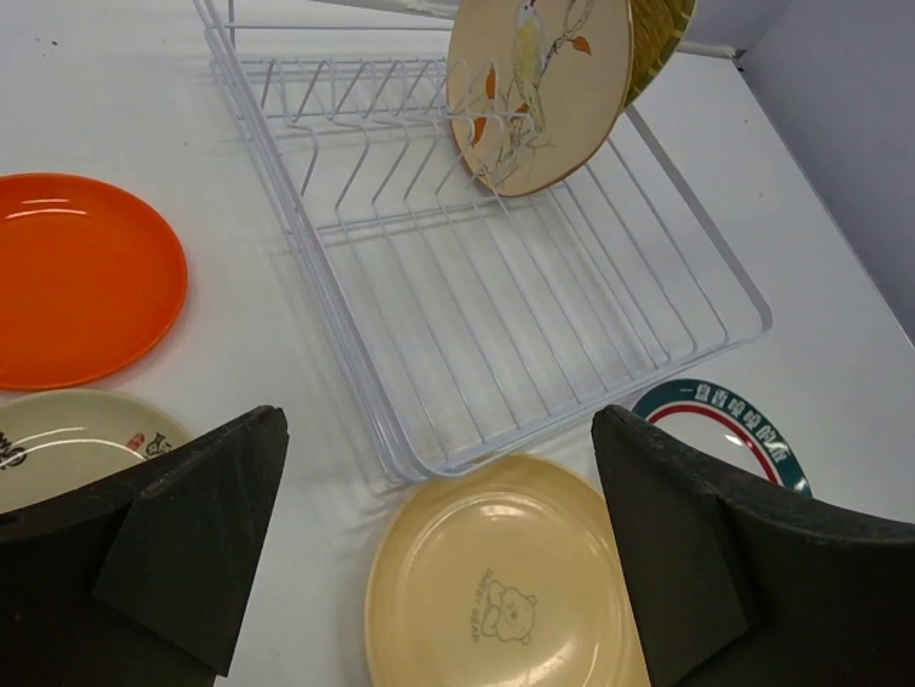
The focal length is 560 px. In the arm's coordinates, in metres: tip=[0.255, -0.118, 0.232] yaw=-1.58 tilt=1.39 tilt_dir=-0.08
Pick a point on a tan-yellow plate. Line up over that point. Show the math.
Tan-yellow plate: at (538, 67)
Where the gripper would land: (323, 545)
Error right in the picture ≈ 0.115 m
Error up in the picture ≈ 0.349 m
Picture right, in the arm's axes = (cos(yaw), sin(yaw)) = (cos(-1.58), sin(-1.58)) = (-0.009, -1.000)
Picture up, in the arm's axes = (-sin(yaw), cos(yaw)) = (1.000, -0.009)
Move = error right × picture right + error up × picture up = 0.115 × (-0.009, -1.000) + 0.349 × (1.000, -0.009) = (0.348, -0.118) m
Goal = tip + move = (0.255, -0.118) + (0.348, -0.118) = (0.603, -0.236) m
Distance to move = √(0.348² + (-0.118)²) = 0.367 m
Lined up already (within 0.02 m)? 0.367 ≥ 0.02, so no
